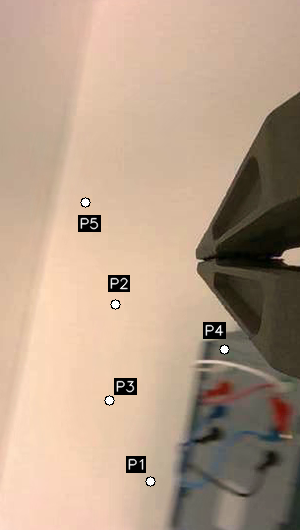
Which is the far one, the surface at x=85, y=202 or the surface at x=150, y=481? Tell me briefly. The surface at x=85, y=202 is the more distant one.
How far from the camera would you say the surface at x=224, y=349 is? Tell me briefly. Estimated at 39.7 cm.
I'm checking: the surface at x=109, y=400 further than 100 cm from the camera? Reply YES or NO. NO.
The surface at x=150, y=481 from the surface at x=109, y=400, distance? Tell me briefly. Roughly 11.9 cm in a straight line.
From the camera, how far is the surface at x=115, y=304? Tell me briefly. Estimated at 59.0 cm.
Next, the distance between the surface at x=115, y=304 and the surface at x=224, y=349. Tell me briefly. About 22.8 cm.
